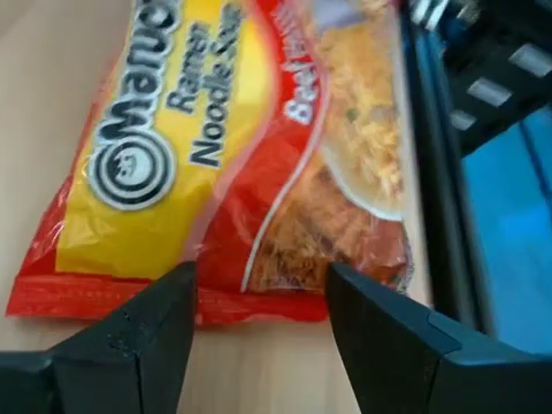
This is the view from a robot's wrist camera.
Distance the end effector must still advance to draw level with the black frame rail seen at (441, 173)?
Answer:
The approach-axis offset between the TCP and the black frame rail seen at (441, 173) is 8.7cm.
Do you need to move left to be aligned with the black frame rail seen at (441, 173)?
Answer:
nope
